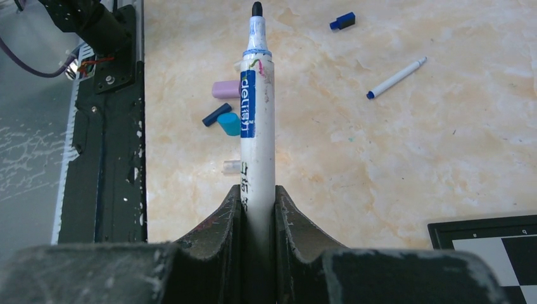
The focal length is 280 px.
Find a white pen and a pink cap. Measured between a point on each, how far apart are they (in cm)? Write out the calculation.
White pen: at (405, 72), depth ≈ 32.0 cm
Pink cap: at (224, 88), depth ≈ 36.1 cm
Difference in the image plane ≈ 21.9 cm
Depth difference = 36.1 - 32.0 = 4.1 cm
Distance = sqrt(difference in the image plane^2 + depth difference^2) = sqrt(21.9^2 + 4.1^2) = 22.3 cm
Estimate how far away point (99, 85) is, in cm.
43.7
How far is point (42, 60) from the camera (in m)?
0.517
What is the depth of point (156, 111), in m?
0.399
